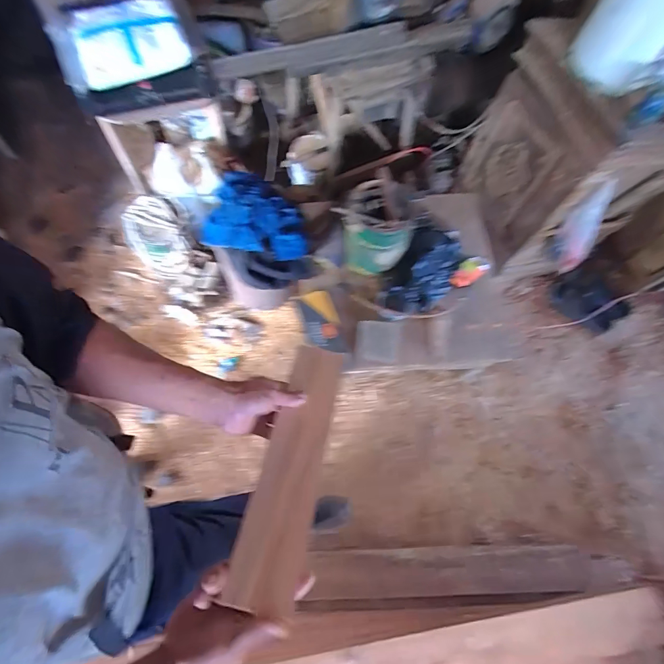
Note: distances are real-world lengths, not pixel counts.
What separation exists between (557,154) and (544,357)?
2.566ft

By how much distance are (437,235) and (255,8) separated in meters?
1.506

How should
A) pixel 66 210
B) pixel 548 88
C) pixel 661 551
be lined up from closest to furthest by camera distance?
pixel 548 88
pixel 661 551
pixel 66 210

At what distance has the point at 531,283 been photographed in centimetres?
168.6

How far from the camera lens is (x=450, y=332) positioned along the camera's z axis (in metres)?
1.180

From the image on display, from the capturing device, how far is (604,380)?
5.079 ft

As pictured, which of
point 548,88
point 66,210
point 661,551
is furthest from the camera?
point 66,210

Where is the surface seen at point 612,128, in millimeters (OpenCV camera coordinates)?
(761, -552, 1030)

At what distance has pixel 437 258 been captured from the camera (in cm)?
120.3

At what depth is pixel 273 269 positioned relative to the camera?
1215mm

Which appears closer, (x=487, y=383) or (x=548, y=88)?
(x=548, y=88)

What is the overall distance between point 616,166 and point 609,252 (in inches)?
23.51

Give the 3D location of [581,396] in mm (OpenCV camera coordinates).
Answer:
(1000, 260, 1521)

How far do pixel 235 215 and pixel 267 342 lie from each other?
1.902 feet

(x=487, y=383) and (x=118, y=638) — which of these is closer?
(x=118, y=638)

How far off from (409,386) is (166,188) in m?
1.349

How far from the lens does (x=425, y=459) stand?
1447mm

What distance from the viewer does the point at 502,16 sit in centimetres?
129.7

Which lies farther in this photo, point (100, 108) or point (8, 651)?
point (100, 108)

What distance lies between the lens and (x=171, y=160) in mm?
1603

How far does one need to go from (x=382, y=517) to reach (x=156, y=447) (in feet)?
2.751

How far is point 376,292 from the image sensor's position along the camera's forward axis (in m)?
1.245

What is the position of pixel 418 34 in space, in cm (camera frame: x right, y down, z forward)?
(25.0, -86.0, 109.6)
